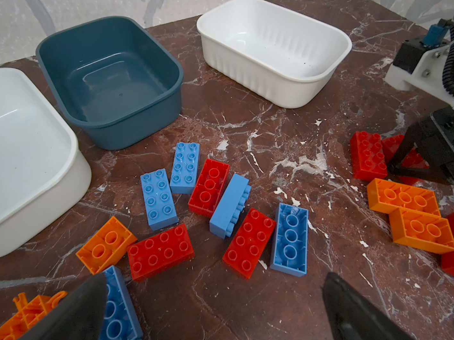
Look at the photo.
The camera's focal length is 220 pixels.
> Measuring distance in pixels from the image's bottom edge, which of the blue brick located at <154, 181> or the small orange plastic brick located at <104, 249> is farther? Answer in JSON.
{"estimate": "the blue brick"}
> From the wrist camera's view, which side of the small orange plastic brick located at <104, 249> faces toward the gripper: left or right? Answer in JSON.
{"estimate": "right"}
